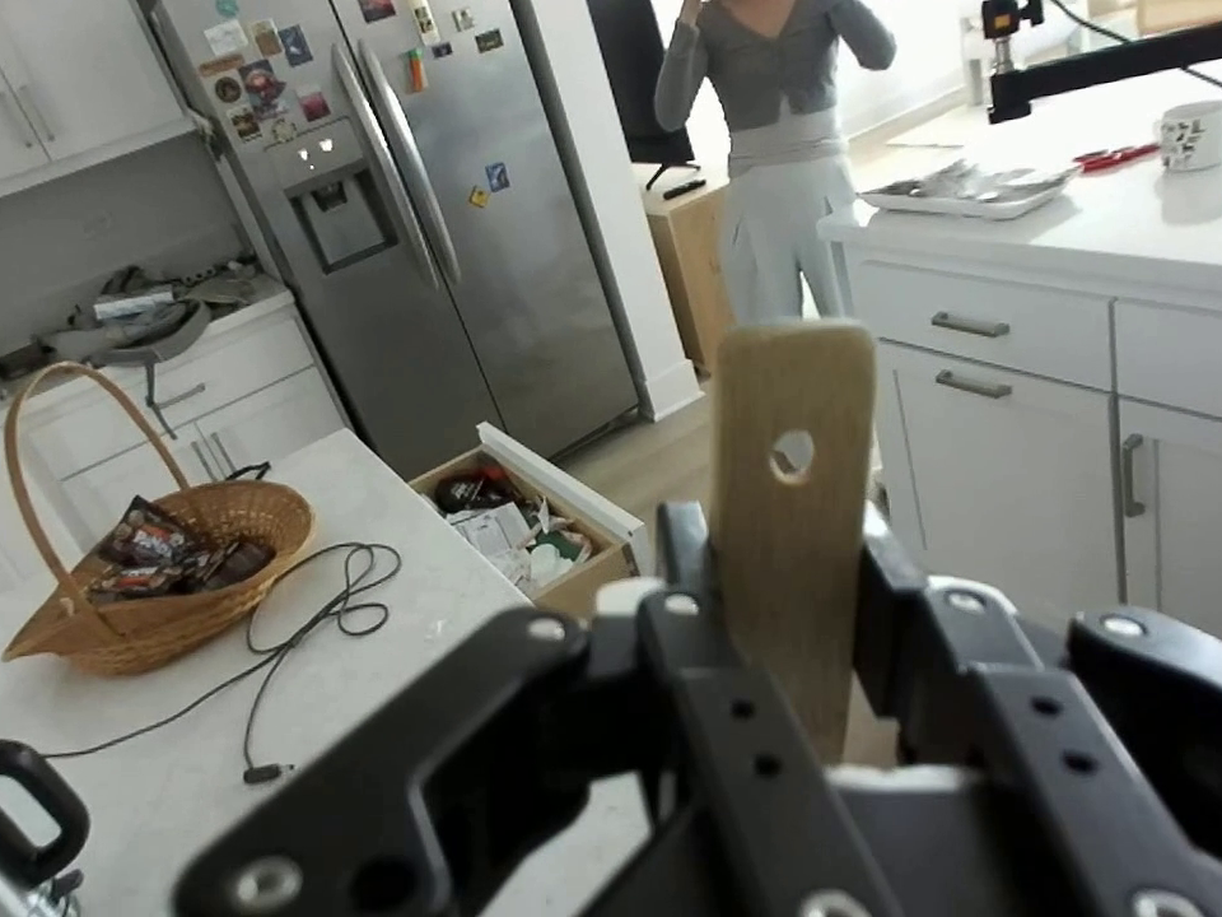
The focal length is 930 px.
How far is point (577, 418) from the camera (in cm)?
314.1
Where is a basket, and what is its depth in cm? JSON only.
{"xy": [120, 638], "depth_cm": 103.4}
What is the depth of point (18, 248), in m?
2.657
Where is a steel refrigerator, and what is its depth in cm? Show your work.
Position in the image: (379, 119)
Opposite edges: (273, 256), (557, 149)
Size in the image = √((557 − 273)² + (256 − 149)²) = 303 px
Real size ≈ 89.8 cm
Depth = focal length × real size ÷ size in the image = 930 × 89.8 ÷ 303 = 275.6 cm
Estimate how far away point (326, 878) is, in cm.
8.2
